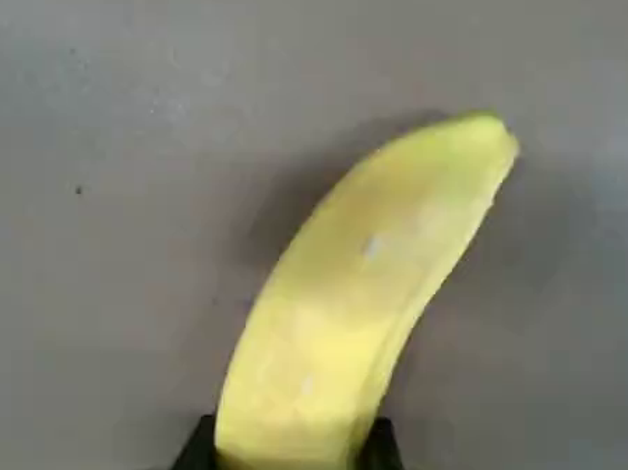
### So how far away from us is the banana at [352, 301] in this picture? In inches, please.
roughly 5 inches

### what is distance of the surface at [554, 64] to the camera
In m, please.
roughly 0.14 meters

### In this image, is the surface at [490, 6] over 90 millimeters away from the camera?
yes

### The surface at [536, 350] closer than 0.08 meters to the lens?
no

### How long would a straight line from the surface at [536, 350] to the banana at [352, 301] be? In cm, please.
roughly 7 centimeters

